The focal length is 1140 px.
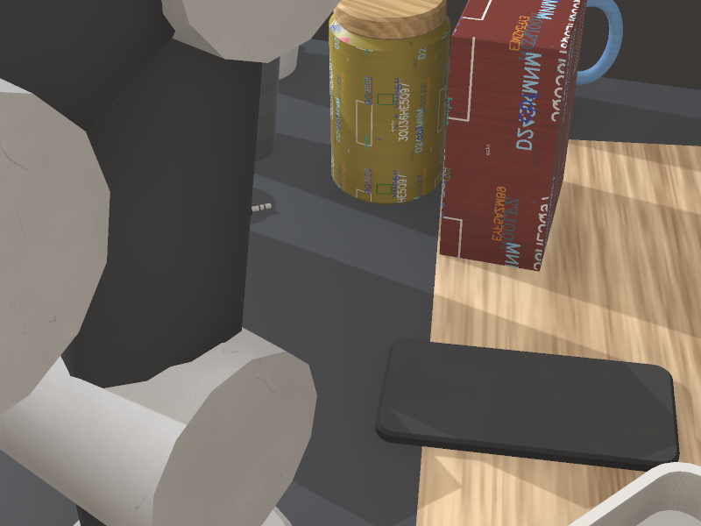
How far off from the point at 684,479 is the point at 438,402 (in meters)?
0.134

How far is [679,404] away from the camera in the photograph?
2.041 ft

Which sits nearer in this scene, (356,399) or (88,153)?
(88,153)

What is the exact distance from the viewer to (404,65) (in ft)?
2.305

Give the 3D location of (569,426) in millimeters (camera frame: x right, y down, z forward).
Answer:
(115, 86, 598)

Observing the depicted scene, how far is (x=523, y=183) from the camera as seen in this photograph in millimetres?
678

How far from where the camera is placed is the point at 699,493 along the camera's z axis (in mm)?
546

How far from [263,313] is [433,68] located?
187 millimetres

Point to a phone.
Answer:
[528, 405]

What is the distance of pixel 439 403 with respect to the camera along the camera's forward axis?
612 mm

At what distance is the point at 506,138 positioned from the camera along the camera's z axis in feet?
2.175

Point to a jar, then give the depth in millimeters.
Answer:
[388, 97], 716 millimeters

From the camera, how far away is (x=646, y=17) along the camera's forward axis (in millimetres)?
1055

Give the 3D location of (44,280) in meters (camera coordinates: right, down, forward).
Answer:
(-0.074, 0.004, 0.273)

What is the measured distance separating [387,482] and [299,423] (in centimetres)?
15.9

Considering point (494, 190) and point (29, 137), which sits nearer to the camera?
point (29, 137)

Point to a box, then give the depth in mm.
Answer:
(508,127), 658 mm

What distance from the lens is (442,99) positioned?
0.740 meters

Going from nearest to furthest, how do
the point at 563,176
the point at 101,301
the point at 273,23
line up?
1. the point at 273,23
2. the point at 101,301
3. the point at 563,176

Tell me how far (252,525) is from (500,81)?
31.4 centimetres
